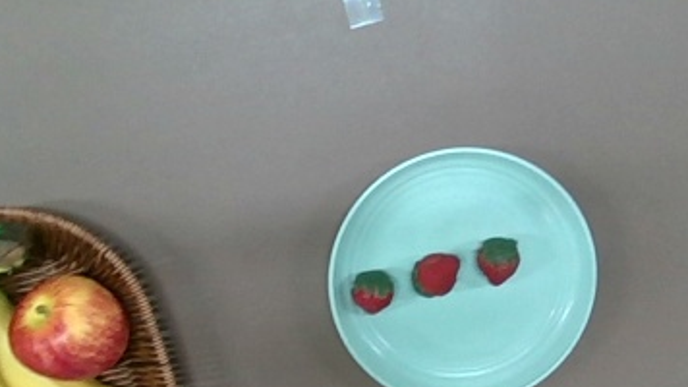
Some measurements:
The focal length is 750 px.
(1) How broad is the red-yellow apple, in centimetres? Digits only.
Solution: 7.8
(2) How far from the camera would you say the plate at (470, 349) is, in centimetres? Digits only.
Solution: 58.5
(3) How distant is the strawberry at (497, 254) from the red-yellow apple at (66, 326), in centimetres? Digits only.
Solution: 30.6
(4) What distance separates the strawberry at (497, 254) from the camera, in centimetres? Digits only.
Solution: 54.5
